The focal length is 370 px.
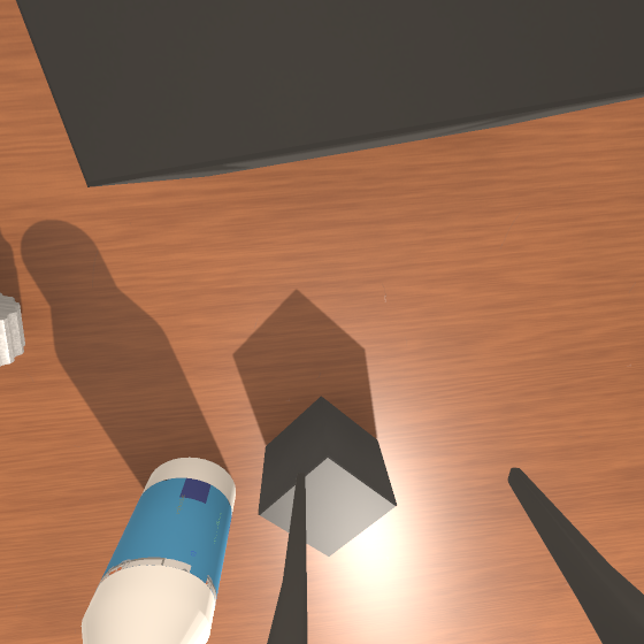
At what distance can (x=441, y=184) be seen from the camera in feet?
0.525

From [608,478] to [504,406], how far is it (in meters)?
0.101

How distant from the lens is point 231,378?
19.0cm

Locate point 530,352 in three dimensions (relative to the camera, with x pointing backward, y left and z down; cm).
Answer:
(-19.6, -11.1, 1.6)

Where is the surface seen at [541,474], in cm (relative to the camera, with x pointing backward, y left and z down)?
(-23.1, -13.8, 9.6)

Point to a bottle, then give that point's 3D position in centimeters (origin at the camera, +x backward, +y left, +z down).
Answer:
(167, 560), at (-15.5, 6.5, 10.0)

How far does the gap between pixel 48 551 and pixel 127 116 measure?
11.08 inches

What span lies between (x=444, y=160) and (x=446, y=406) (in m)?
0.128

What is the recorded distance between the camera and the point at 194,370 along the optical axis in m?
0.187

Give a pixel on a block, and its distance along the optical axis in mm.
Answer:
[331, 477], 161 mm

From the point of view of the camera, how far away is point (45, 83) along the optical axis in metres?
0.137

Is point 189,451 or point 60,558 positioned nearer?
point 189,451

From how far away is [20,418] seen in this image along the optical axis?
19.1cm

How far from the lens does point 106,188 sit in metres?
0.152

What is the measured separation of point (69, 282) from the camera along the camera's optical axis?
0.166 meters

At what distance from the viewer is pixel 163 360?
0.184 meters

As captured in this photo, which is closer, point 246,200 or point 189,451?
point 246,200

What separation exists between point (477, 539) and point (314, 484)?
0.529 feet

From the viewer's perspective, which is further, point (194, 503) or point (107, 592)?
point (194, 503)
